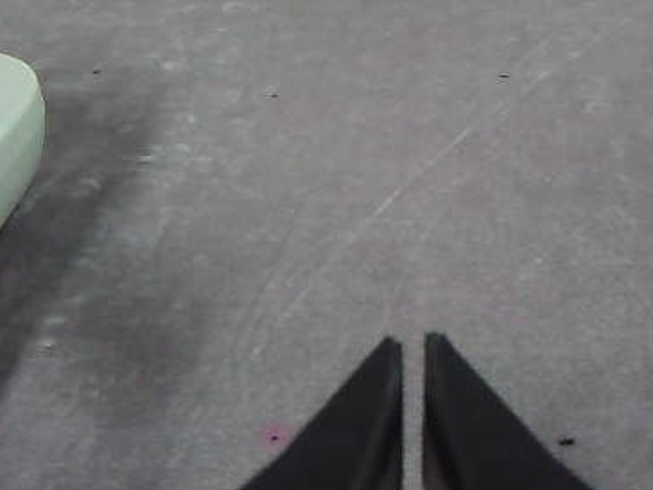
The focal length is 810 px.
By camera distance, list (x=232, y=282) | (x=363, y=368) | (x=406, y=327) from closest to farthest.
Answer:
(x=363, y=368), (x=406, y=327), (x=232, y=282)

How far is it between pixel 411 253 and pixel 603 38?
23.4 cm

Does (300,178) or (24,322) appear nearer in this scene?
(24,322)

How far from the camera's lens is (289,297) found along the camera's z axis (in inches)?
12.07

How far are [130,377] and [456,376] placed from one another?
19.4cm

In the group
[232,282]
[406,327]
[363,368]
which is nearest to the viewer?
[363,368]

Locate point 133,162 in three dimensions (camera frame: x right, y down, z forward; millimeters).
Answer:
(-88, -38, 380)

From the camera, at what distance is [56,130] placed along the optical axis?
15.93 inches

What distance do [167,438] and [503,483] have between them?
19.4cm

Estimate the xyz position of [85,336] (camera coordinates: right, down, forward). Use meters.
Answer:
(-0.083, 0.031, 0.296)

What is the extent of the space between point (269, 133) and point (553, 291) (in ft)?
0.539

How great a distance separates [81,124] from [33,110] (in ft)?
0.282

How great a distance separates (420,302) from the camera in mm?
300

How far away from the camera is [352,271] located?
0.316 metres

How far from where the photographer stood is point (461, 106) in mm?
410

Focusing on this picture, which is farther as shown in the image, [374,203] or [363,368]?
[374,203]

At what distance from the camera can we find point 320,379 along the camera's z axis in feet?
0.902

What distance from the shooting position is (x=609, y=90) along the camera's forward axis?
1.374 feet

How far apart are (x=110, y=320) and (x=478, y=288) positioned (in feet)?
0.439

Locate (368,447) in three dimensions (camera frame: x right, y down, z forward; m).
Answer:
(0.005, 0.022, 0.090)

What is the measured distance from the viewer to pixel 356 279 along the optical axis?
0.312 metres

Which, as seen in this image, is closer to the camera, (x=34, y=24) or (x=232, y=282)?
(x=232, y=282)

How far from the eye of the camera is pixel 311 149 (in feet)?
1.256
